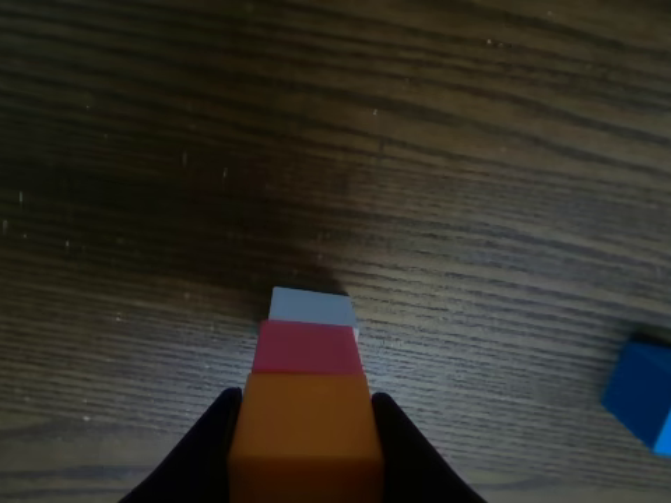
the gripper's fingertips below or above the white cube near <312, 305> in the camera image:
below
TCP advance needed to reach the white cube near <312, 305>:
5 centimetres
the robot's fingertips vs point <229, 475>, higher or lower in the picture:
higher
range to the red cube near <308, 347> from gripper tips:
2 centimetres
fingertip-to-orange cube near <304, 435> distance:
2 centimetres
